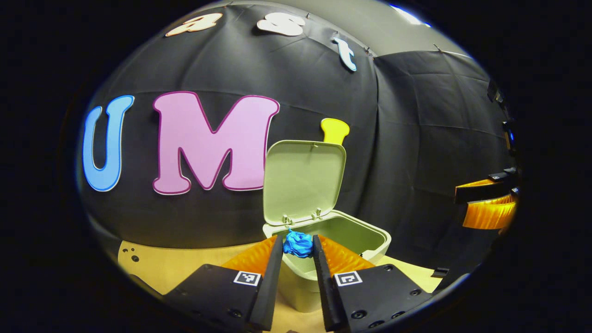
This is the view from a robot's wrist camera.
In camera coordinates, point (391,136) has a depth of 70 centimetres.
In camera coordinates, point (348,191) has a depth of 75 centimetres.
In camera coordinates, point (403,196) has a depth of 65 centimetres.
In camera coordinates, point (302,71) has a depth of 43 centimetres.
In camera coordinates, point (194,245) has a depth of 37 centimetres.
